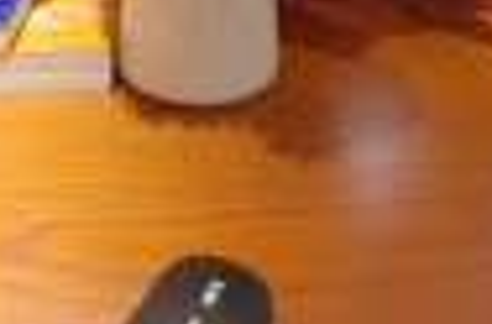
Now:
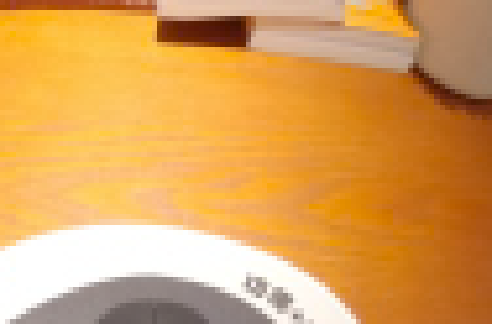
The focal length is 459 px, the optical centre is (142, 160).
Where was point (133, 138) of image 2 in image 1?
out of view
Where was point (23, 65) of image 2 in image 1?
out of view
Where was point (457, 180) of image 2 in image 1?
[106, 210]
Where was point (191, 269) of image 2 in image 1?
out of view
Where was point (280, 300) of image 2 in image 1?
out of view
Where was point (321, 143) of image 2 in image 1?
out of view
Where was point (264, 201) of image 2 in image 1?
out of view
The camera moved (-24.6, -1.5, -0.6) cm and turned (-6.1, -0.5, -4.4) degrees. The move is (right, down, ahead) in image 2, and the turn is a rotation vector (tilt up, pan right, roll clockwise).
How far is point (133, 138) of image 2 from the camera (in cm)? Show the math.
Match in image 1: out of view, so can't triangulate
Depth ≈ 29.6 cm
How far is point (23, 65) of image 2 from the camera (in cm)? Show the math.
Match in image 1: out of view, so can't triangulate
Depth ≈ 34.7 cm
